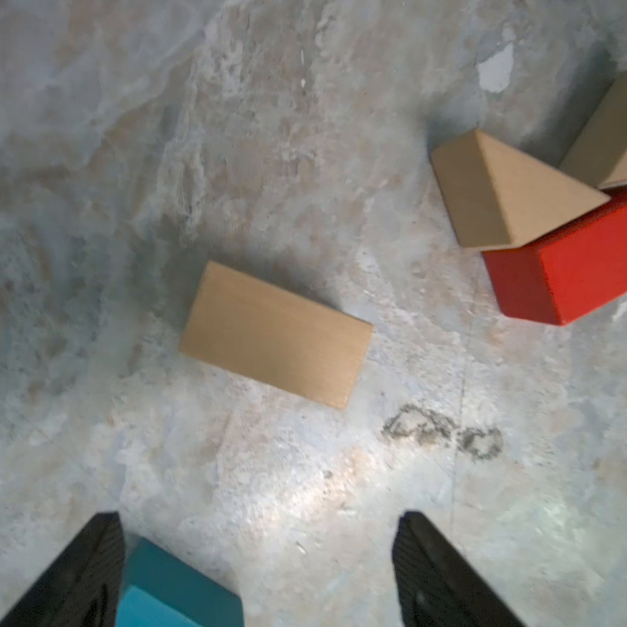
Q1. To crop the tan wedges @ 502,198 out of the photo while keeping the tan bar @ 275,335, which edge should you trim from: top or bottom?
A1. top

Q2. Is a small rightward camera yaw a good way to centre the small teal block @ 179,601?
A2. no

Q3. Imagine a barrier running down the left edge of the frame. Which would be nearer to it sideways, the red block @ 594,254 or the tan bar @ 275,335?
A3. the tan bar

Q4. Which half of the photo could you skip when looking for the small teal block @ 179,601, left or right?
A4. right

Q5. When swapping the tan bar @ 275,335 and the tan wedges @ 502,198, which object travels toward the left of the frame: the tan wedges @ 502,198 or the tan bar @ 275,335?
A5. the tan wedges

